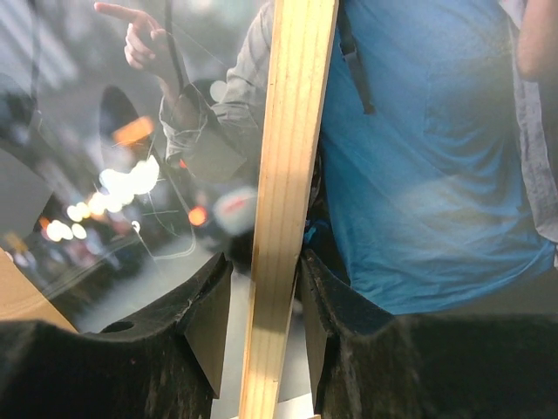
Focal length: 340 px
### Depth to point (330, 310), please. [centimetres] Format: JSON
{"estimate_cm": 8.1}

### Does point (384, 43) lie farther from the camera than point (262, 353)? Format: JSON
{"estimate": false}

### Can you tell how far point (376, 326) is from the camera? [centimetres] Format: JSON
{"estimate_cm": 6.9}

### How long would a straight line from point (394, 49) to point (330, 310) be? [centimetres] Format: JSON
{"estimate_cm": 8.9}

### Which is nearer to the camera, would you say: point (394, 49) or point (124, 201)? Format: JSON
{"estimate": "point (394, 49)"}

